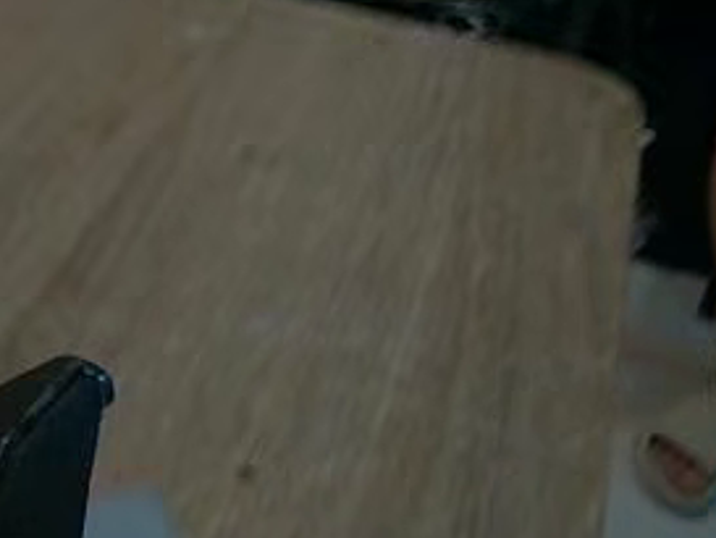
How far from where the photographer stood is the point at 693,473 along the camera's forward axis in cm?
108.4

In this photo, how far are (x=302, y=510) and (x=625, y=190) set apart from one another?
164 millimetres

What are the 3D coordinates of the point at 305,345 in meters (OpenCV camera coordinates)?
(-0.014, 0.020, 0.285)

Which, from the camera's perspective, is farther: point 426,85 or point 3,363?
point 426,85

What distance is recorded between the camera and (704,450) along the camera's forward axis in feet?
3.556

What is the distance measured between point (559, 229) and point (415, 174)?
0.161ft

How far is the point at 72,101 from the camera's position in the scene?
0.353m

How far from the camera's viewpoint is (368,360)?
28.3 centimetres

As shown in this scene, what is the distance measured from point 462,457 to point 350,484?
3.0cm

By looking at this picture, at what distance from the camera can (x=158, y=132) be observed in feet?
1.130

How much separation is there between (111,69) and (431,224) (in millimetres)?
128

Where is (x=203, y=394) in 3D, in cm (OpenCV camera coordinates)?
(-3.9, 3.1, 26.8)

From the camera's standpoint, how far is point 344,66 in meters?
0.384

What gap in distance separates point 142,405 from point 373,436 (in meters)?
0.057

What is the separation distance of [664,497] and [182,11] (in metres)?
0.841

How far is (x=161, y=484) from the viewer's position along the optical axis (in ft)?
0.812

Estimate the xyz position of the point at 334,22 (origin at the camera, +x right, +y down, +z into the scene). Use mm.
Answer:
(-9, -94, 406)

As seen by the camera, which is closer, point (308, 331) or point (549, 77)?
point (308, 331)

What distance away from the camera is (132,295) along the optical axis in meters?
0.290

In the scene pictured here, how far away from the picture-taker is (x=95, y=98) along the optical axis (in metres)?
0.356
